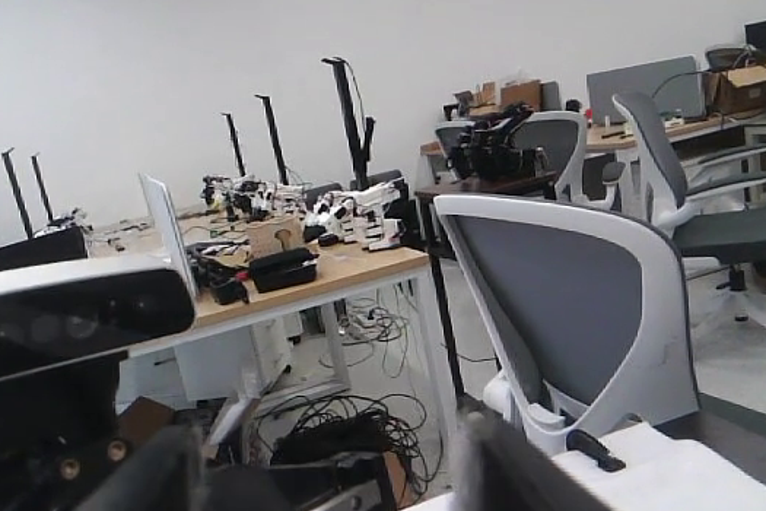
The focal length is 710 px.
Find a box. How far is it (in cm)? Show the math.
Location: (740, 89)
Edge pixels: (749, 67), (754, 110)
Apparent size = sqrt((754 - 749)^2 + (110 - 67)^2) = 43 px
Real size ≈ 20.0 cm
Depth = focal length * real size / apparent size = 710 * 20.0 / 43 = 330.2 cm
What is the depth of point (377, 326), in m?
3.726
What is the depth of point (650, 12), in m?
5.412
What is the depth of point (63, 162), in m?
4.434
